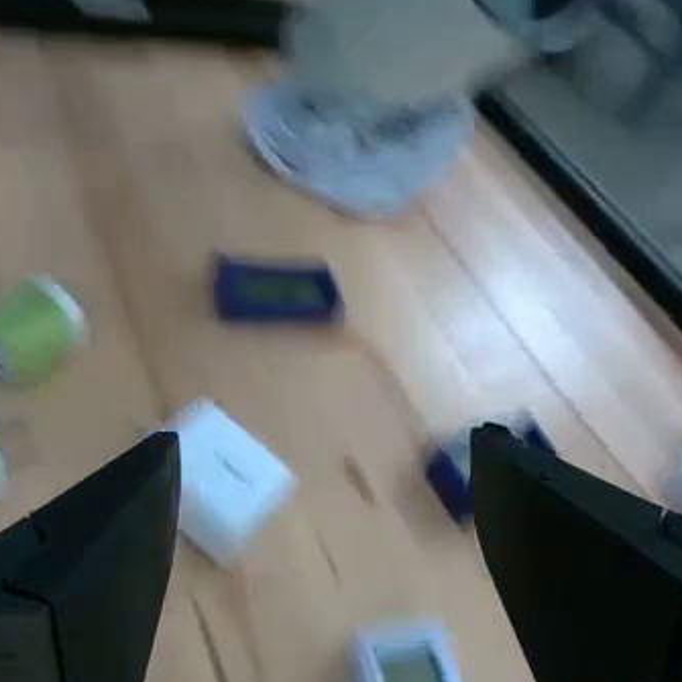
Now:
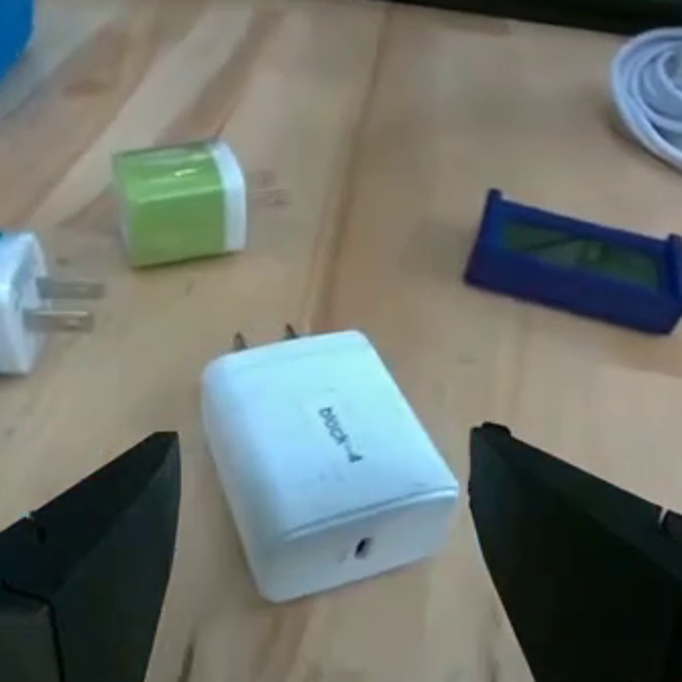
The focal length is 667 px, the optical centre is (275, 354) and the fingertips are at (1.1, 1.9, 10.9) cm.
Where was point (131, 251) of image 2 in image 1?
[15, 378]
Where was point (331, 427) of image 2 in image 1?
[232, 472]
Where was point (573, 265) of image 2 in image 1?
[280, 299]
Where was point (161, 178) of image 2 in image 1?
[29, 323]
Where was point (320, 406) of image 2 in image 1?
[222, 462]
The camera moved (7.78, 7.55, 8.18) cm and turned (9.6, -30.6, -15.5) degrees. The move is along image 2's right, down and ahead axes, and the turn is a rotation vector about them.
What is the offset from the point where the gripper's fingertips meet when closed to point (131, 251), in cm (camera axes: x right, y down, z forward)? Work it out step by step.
Match in image 1: (15, 378)
Lens distortion: small
With the camera's turn undone = (15, 378) rotated by (-9.6, 30.6, 15.5) degrees = (368, 468)
Parallax in x = 368 − 131 = 237 px
Pixels from centre = 368 − 275 = 93 px
Depth = (focal length × move right − pixels from centre × move ahead) / parallax = (667 × 7.78 − 93 × 8.18) / 237 = (5189.26 − 760.74) / 237 = 4428.52 / 237 = 18.7 cm
Right of the camera = (x − centre x) × depth / focal length = (131 − 275) × 18.7 / 667 = -4.0 cm
Down from the camera = (y − centre y) × depth / focal length = (251 − 354) × 18.7 / 667 = -2.9 cm
Offset = (right, down, depth) − fingertips = (-4.0, -2.9, 18.7) − (1.1, 1.9, 10.9) = (-5.1, -4.8, 7.8) cm
Between the fingers? no
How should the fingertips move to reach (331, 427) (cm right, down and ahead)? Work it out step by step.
Match in image 1: (232, 472)
Lens distortion: small
With the camera's turn undone = (232, 472) rotated by (-9.6, 30.6, 15.5) degrees = (562, 648)
Parallax in x = 562 − 331 = 231 px
Pixels from centre = 562 − 275 = 287 px
Depth = (focal length × move right − pixels from centre × move ahead) / parallax = (667 × 7.78 − 287 × 8.18) / 231 = (5189.26 − 2347.66) / 231 = 2841.6 / 231 = 12.3 cm
Right of the camera = (x − centre x) × depth / focal length = (331 − 275) × 12.3 / 667 = 1.0 cm
Down from the camera = (y − centre y) × depth / focal length = (427 − 354) × 12.3 / 667 = 1.3 cm
Offset = (right, down, depth) − fingertips = (1.0, 1.3, 12.3) − (1.1, 1.9, 10.9) = (-0.1, -0.6, 1.4) cm
Between the fingers? maybe
